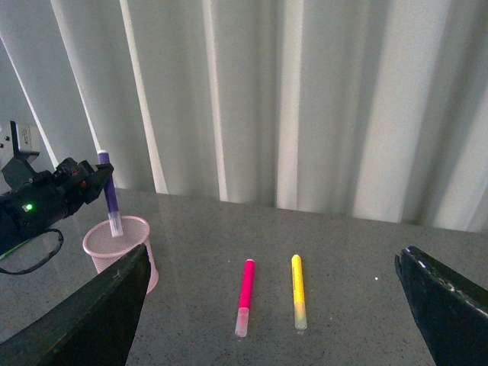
Would the hand remain short of the pink pen following a 14 cm forward move along its axis?
Answer: Yes
In the end effector frame, what up/down move lines me up with the pink pen, in cm?
Answer: down: 28.8
